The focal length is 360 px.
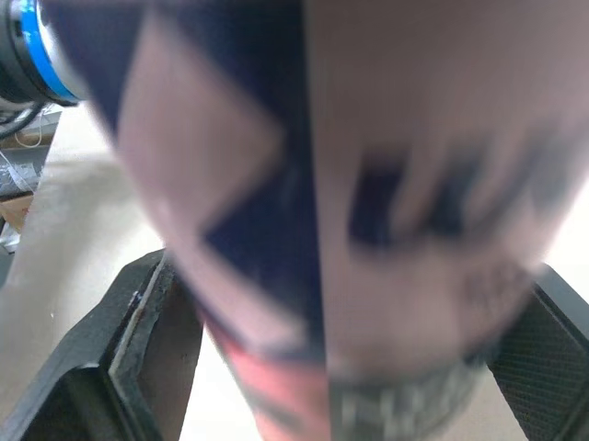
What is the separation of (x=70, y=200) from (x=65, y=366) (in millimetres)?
207

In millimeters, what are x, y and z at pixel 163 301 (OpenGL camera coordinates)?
(-24, -15, -66)

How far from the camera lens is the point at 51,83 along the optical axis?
0.213 meters

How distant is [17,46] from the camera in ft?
0.652

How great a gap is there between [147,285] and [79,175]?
222mm

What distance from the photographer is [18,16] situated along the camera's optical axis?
7.56 inches

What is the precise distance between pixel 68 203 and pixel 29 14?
10.5 centimetres

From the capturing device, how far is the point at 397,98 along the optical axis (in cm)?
4.2

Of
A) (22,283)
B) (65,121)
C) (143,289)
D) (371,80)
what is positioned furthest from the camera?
(65,121)

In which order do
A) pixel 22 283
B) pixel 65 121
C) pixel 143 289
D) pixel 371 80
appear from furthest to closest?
pixel 65 121 → pixel 22 283 → pixel 143 289 → pixel 371 80

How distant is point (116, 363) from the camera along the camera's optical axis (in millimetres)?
56

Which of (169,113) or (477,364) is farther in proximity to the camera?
(477,364)

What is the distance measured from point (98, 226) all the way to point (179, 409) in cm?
17.1

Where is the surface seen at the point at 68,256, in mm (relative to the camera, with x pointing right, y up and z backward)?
(-122, -20, -194)

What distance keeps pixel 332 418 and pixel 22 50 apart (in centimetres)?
24.6

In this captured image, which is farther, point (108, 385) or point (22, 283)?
point (22, 283)

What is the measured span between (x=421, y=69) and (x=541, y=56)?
0.045ft

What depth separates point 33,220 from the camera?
0.217 m

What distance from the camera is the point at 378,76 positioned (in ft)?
0.132

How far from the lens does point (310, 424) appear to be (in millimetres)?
67

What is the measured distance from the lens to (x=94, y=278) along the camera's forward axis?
0.181 meters

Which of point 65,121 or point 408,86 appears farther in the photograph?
point 65,121

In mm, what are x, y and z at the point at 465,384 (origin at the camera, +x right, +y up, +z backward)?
(35, -34, -74)
